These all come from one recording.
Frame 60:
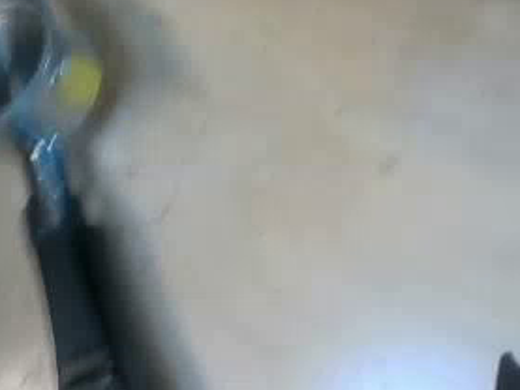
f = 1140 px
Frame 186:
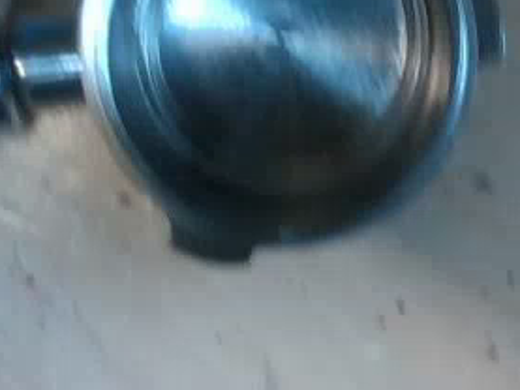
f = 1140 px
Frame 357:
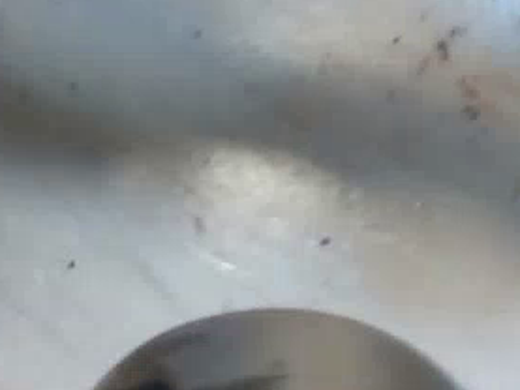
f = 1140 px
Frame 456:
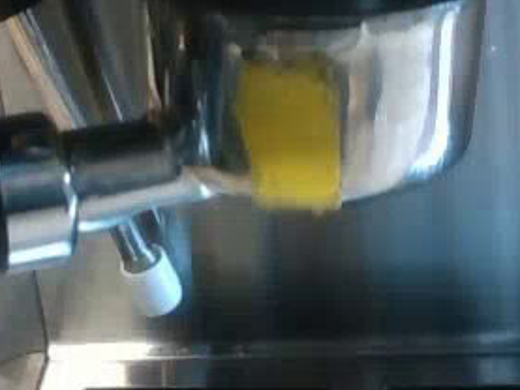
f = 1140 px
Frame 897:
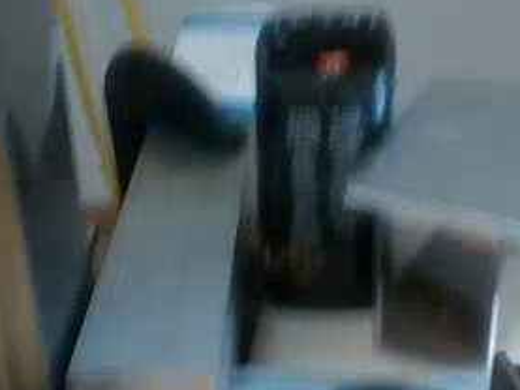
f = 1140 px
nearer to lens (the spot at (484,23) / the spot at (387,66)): The spot at (387,66)
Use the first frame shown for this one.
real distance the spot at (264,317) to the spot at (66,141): 9.2 cm
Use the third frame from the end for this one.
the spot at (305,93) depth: 24.0 cm
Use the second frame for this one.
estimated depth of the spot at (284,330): 22.7 cm
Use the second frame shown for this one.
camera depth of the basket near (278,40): 19.2 cm
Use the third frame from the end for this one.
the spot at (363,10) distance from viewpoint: 23.2 cm
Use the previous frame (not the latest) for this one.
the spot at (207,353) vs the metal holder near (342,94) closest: The metal holder near (342,94)
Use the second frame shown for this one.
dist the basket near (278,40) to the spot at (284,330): 6.4 cm
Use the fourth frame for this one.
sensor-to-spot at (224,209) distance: 28.9 cm
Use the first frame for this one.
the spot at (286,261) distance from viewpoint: 36.0 cm
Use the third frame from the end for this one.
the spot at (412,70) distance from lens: 23.2 cm
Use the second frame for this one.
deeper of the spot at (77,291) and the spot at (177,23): The spot at (77,291)
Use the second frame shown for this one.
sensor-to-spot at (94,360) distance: 23.4 cm
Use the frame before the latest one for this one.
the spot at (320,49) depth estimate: 18.2 cm
